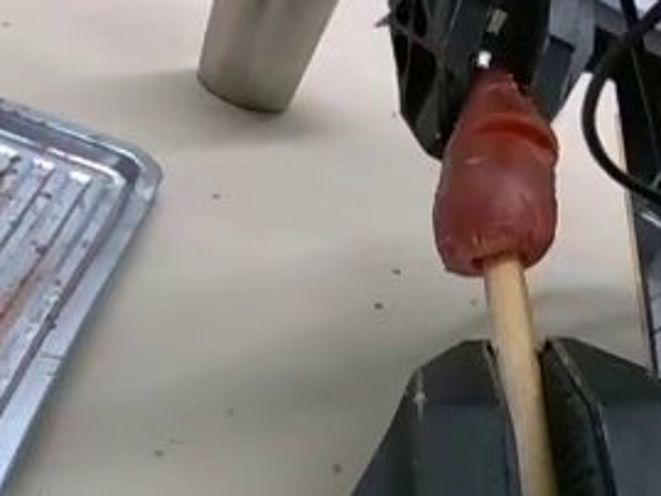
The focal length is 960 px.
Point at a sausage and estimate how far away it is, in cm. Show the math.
Location: (495, 178)
Endpoints: (442, 171), (557, 175)
Size in the image = √((557 - 442)² + (175 - 171)²) = 115 px
Real size ≈ 1.6 cm
Distance = focal length × real size / size in the image = 960 × 1.6 / 115 = 13.4 cm
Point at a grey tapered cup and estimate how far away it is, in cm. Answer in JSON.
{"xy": [271, 6], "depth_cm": 41.5}
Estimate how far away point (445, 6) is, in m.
0.188
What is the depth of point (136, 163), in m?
0.347
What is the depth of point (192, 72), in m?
0.451
